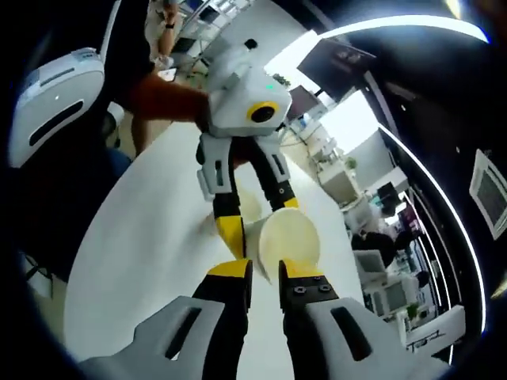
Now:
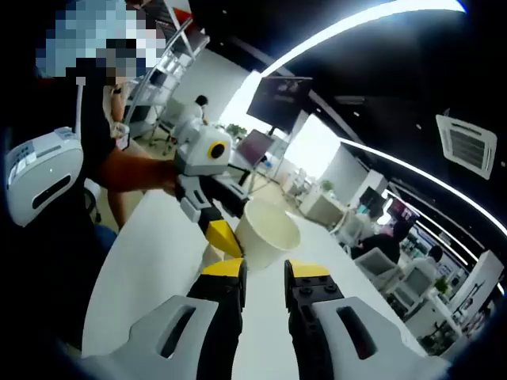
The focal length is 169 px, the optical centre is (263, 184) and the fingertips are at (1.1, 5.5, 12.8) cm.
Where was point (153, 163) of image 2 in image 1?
[188, 93]
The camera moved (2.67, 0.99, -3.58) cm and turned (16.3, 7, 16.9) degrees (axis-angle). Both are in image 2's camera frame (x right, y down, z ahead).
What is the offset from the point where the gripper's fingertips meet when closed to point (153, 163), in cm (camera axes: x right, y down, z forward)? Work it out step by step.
Match in image 1: (188, 93)
Lens distortion: too large to triangulate
Estimated depth ≈ 25.4 cm
Right of the camera ≈ -19.8 cm
Down from the camera ≈ -3.8 cm
From the fingertips = (right, down, depth) - fingertips = (-19.8, -3.8, 25.4) - (1.1, 5.5, 12.8) = (-20.9, -9.3, 12.6) cm
Between the fingers? no
